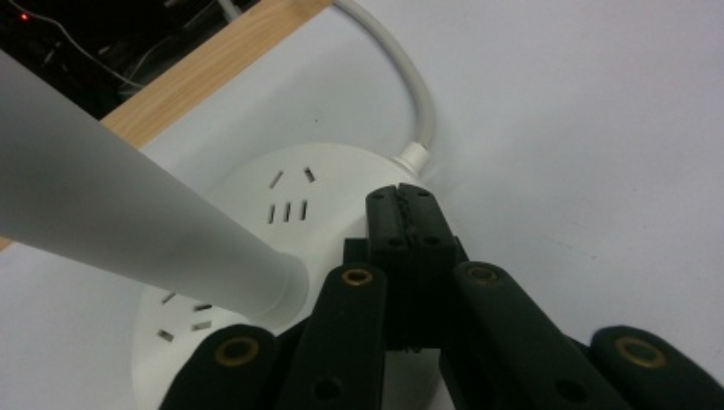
**Question:** I need to know: is the point at (82, 298) nearer the camera than the slanted stem at (128, 231) is? True or false?
**Answer:** False.

**Question:** Which one is closer to the lens, the point at (69, 36) or the point at (270, 255), in this image? Tell me briefly.
**Answer:** Closer: the point at (270, 255)

**Question:** Looking at this photo, what's the depth of the point at (453, 286) in cm? A rough figure will do. Tell me briefly.
**Answer:** It's 7 centimeters away.

**Question:** Camera-to-point at (309, 219) range in cm? A rough figure will do. Tell me briefly.
**Answer:** About 13 centimeters.

**Question:** From the viewpoint of this shot, is the point at (432, 53) under 40 centimeters away? True or false?
**Answer:** True.

**Question:** How far into the scene is the point at (444, 176), counting from the camera in cm? A rough figure will do. Tell me briefly.
**Answer:** Looks like 15 centimeters.

**Question:** I'd like to know the distance between the point at (444, 176) and the point at (309, 219). Use cm. A rough figure will do. Tell me briefly.
**Answer:** It's about 6 centimeters.

